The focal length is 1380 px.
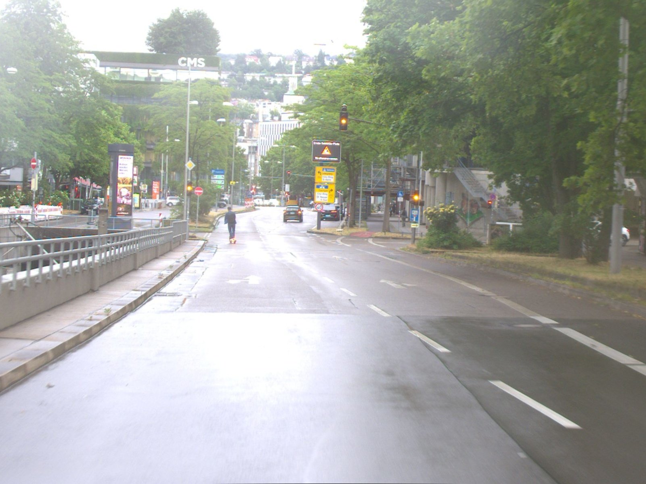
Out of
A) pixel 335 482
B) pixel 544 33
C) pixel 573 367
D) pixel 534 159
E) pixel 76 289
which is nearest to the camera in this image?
pixel 335 482

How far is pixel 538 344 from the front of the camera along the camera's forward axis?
693 inches

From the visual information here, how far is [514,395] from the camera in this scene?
12.2 metres

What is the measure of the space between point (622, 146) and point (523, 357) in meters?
16.9

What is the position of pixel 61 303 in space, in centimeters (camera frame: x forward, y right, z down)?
(1989, -376, 89)

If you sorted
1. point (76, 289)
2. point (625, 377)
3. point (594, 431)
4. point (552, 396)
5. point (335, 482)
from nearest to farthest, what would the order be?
point (335, 482)
point (594, 431)
point (552, 396)
point (625, 377)
point (76, 289)

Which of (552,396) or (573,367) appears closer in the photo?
(552,396)

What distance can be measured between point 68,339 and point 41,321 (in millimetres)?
2175

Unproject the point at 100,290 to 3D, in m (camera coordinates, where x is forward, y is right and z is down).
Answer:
(24.53, -3.94, 0.85)

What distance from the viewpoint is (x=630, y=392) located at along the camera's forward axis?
12698 mm

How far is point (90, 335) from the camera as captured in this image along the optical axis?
640 inches

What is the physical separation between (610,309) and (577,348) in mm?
8591

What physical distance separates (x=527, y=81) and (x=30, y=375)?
26842 mm

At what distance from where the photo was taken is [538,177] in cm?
5093

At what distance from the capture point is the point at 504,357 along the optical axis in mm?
15711

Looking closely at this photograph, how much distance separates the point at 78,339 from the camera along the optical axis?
15716 mm

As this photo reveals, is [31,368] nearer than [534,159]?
Yes

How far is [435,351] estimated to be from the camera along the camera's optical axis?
16.4 meters

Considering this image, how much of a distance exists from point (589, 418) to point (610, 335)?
8332mm

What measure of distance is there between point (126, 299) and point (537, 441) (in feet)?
46.7

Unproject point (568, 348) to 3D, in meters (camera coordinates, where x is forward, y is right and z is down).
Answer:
(17.00, 3.02, 1.30)

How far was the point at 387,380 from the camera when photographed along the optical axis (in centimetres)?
1337

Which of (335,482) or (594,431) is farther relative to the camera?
(594,431)
